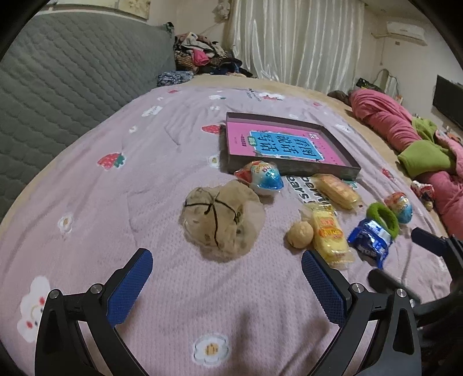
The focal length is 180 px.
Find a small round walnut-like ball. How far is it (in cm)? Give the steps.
Location: (301, 234)
Opposite edges: (291, 247), (309, 223)
Span in the image = sqrt((309 - 291)**2 + (247 - 223)**2) = 30 px
Real span ~ 3.6 cm
Distance = focal length * real span / span in the image = 180 * 3.6 / 30 = 21.6 cm
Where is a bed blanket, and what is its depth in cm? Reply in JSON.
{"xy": [173, 289], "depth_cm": 15.7}
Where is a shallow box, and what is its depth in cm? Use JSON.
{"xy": [289, 144], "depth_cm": 41.1}
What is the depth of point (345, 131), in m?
0.558
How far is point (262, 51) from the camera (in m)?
1.814
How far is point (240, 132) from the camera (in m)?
0.435
